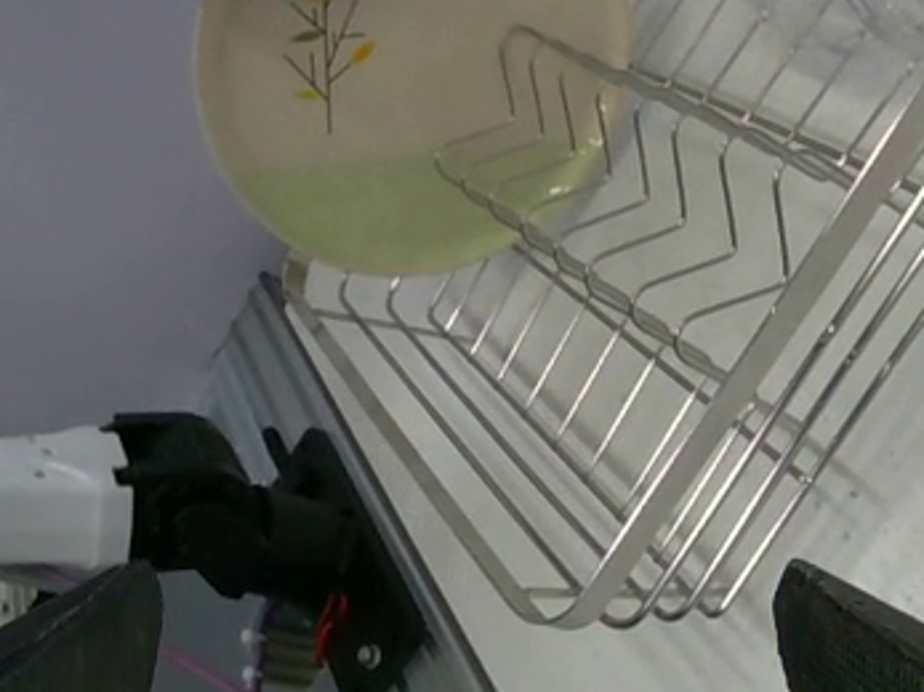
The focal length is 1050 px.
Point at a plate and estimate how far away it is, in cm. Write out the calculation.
Location: (398, 54)
Edge pixels: (194, 51), (628, 38)
Apparent size = sqrt((628 - 194)^2 + (51 - 38)^2) = 434 px
Physical size: about 20.5 cm
Distance = focal length * physical size / apparent size = 1050 * 20.5 / 434 = 49.6 cm
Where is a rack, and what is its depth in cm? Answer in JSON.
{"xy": [922, 214], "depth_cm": 39.4}
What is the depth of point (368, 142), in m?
0.511
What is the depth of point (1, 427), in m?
0.824
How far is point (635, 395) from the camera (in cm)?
48.0
